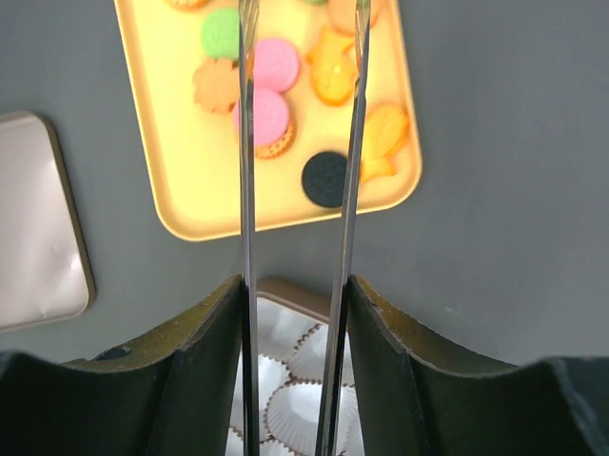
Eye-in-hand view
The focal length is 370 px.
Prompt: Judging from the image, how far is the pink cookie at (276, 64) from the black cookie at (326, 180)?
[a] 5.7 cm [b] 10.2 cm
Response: b

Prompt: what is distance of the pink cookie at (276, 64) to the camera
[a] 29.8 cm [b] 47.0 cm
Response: a

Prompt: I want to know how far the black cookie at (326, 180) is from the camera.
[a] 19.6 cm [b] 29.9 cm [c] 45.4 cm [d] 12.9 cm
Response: b

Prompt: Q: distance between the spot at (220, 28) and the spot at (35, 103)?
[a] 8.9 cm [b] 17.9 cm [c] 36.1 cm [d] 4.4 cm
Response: b

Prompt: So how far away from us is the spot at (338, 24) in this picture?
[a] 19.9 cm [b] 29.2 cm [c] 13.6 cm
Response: b

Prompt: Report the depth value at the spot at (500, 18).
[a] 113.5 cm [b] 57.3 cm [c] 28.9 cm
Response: c

